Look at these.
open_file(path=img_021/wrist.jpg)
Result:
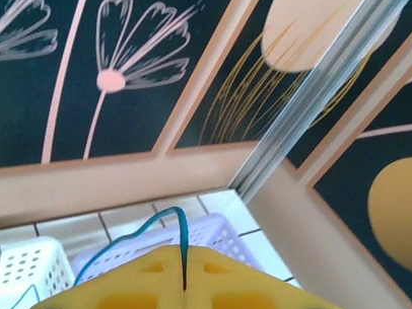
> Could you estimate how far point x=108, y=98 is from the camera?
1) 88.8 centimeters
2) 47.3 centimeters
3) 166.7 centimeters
2
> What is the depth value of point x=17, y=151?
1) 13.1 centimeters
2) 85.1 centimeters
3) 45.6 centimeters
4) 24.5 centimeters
3
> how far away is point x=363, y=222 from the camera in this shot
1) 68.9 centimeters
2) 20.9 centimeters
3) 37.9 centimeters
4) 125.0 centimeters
1
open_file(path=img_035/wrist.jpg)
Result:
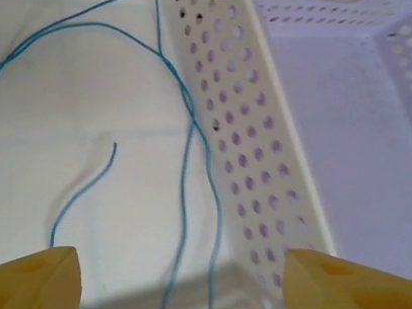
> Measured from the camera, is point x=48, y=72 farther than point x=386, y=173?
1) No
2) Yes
1
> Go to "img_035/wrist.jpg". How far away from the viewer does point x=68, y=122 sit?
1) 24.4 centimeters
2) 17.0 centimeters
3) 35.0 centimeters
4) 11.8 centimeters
1
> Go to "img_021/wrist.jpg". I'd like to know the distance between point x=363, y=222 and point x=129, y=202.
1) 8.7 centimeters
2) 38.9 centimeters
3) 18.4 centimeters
2
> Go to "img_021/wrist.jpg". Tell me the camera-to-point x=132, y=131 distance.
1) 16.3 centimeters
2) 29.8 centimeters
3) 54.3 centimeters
3
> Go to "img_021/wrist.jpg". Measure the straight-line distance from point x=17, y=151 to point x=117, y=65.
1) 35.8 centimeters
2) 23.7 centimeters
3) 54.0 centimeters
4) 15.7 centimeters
4
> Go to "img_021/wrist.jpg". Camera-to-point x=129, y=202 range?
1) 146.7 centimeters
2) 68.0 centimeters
2
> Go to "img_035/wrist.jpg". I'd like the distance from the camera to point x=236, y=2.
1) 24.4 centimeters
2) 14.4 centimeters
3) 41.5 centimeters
1
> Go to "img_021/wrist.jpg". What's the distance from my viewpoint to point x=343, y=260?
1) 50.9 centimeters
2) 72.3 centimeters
2
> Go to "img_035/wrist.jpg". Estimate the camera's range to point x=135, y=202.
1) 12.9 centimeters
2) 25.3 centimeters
2
